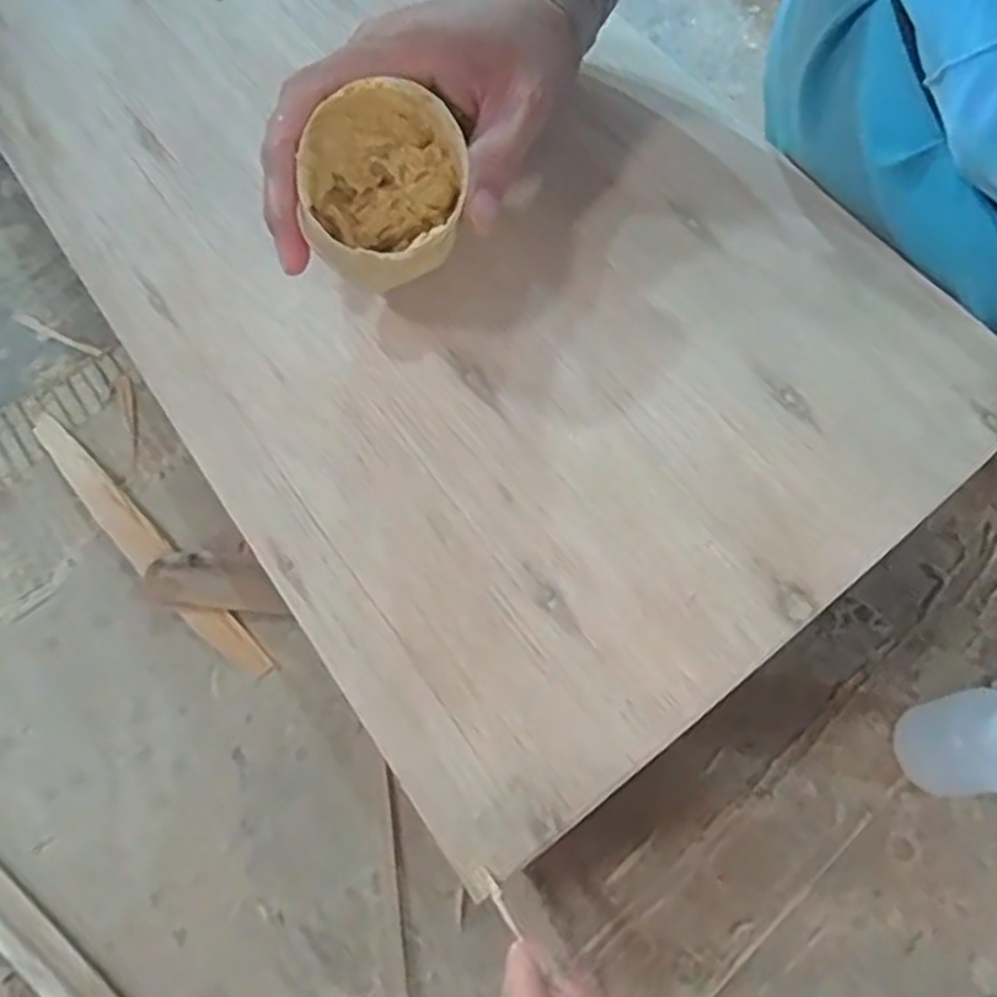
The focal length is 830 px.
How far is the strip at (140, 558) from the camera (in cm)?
36.0
